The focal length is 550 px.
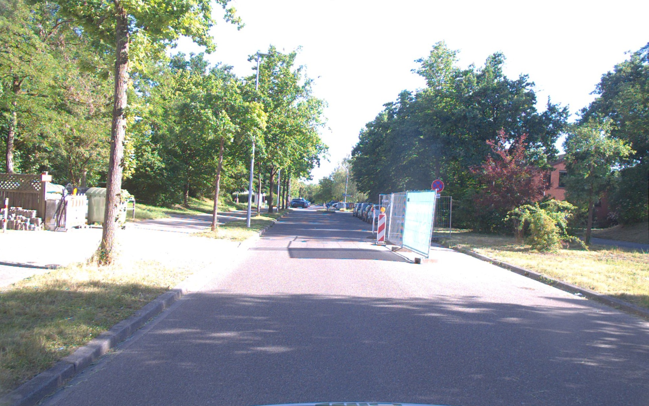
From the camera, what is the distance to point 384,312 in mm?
7835

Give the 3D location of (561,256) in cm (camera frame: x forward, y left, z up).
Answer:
(1804, -766, -178)

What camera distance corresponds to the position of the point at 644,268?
51.3 feet

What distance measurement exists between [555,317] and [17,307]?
7406 mm

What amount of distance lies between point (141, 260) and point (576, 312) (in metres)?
8.74

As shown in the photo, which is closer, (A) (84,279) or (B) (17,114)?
(A) (84,279)

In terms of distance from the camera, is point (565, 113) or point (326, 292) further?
point (565, 113)

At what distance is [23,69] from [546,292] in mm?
17409

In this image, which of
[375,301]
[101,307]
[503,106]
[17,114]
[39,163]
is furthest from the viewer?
[503,106]

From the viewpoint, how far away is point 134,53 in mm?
10117

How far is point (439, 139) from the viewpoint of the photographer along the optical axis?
33056 millimetres

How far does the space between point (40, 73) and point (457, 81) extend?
2564cm

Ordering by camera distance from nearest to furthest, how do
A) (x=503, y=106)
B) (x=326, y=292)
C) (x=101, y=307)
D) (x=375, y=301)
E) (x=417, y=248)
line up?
(x=101, y=307) → (x=375, y=301) → (x=326, y=292) → (x=417, y=248) → (x=503, y=106)

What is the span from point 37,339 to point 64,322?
2.17ft

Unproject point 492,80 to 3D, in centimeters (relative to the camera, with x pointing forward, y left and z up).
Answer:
(3285, -978, 684)

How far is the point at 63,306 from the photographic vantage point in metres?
6.94

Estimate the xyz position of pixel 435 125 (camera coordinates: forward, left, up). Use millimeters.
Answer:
(33525, -6507, 4361)

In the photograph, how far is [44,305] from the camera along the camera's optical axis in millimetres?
6979

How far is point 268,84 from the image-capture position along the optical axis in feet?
109

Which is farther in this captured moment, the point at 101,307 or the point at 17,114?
the point at 17,114

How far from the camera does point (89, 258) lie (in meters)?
12.3

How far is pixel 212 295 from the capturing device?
9.12 meters

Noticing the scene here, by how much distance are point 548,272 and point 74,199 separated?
14554 millimetres
